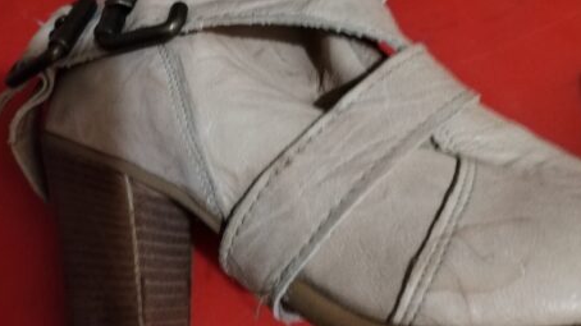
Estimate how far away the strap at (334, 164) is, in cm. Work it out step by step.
Endpoints: (435, 61), (239, 283)
Physical size ≈ 11.5 cm
Size in the image = √((435 − 239)² + (283 − 61)²) = 296 px
Focal length ≈ 490 px
Distance = focal length × physical size / size in the image = 490 × 11.5 / 296 = 19.0 cm
